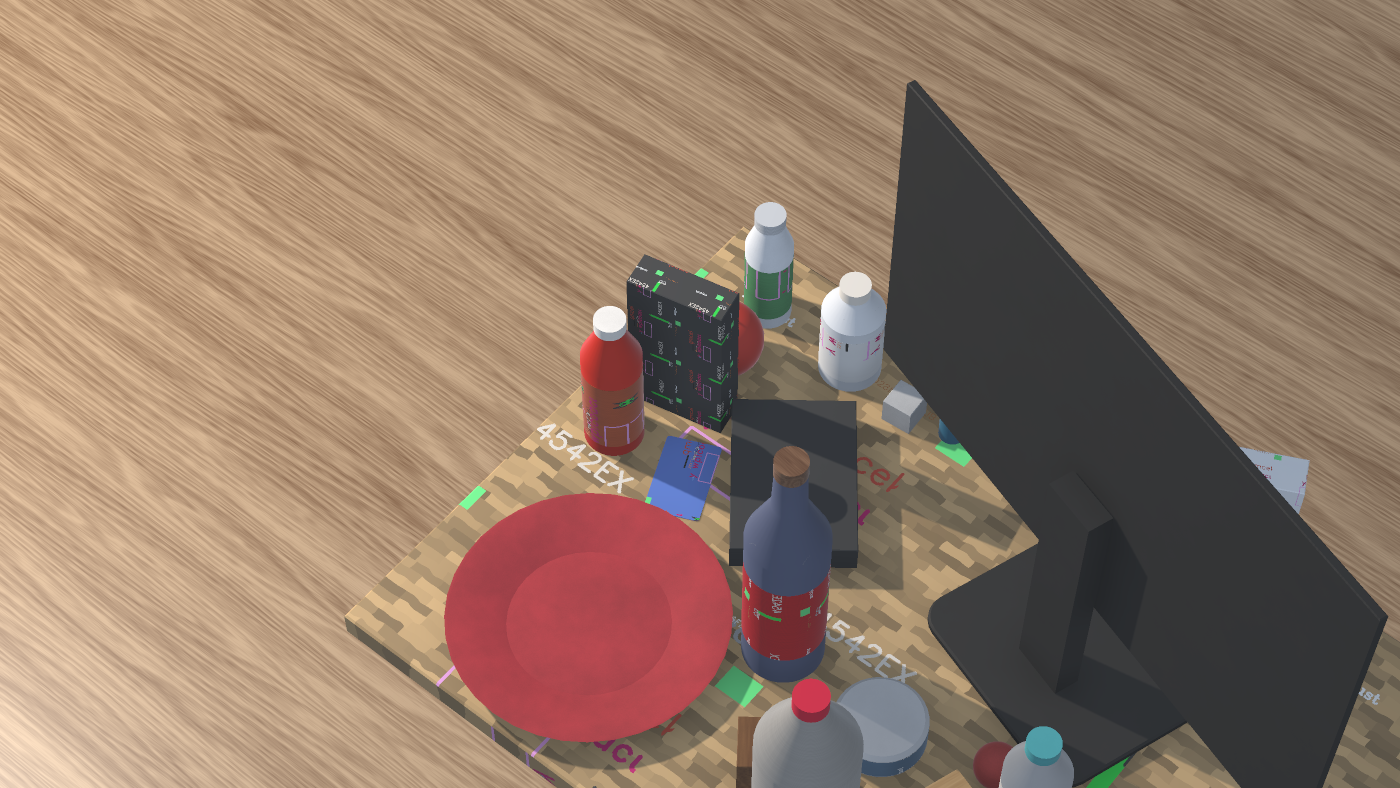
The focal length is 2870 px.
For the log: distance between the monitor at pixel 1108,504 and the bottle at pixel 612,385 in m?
about 0.51 m

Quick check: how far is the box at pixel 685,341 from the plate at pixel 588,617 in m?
about 0.27 m

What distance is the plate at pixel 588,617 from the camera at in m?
about 2.60 m

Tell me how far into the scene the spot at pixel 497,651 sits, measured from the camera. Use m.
about 2.58 m

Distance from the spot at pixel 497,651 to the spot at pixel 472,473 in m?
about 0.96 m

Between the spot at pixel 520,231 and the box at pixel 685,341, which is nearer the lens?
the box at pixel 685,341

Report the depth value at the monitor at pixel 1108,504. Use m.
about 2.34 m

